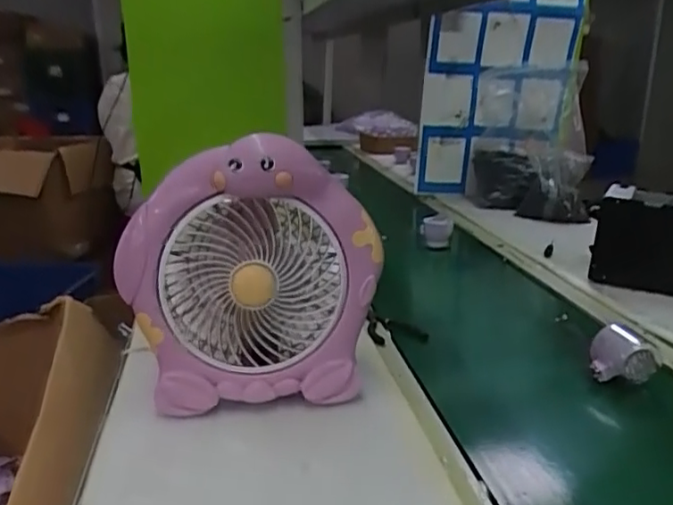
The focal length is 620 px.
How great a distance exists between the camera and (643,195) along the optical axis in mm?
919

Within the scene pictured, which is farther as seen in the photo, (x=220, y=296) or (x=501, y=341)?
(x=501, y=341)

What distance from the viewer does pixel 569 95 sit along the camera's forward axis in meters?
1.449

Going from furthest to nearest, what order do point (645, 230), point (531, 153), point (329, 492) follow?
1. point (531, 153)
2. point (645, 230)
3. point (329, 492)

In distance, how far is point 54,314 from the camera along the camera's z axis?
947 mm

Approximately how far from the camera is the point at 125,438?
620mm

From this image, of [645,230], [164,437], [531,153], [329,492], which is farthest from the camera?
[531,153]

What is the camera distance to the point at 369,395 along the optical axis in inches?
25.37

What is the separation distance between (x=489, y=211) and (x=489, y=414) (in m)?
0.583

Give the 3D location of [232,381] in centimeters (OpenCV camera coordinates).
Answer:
(-10.7, 13.3, 63.4)

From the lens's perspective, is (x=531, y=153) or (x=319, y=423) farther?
(x=531, y=153)

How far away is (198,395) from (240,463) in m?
0.082

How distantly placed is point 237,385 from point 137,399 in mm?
131

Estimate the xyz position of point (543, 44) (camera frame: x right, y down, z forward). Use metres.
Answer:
(0.517, -0.521, 1.540)

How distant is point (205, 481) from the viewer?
57.1 cm

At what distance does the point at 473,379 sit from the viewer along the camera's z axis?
1.657 m

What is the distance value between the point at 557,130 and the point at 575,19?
26.8cm

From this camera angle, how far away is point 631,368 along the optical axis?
684 mm

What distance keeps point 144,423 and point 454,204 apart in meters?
1.047

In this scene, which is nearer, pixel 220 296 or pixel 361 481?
pixel 361 481

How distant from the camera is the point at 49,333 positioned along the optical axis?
95.0 centimetres

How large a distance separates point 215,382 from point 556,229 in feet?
2.926

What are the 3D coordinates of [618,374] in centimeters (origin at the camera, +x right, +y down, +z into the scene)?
(31.8, 13.7, 69.3)
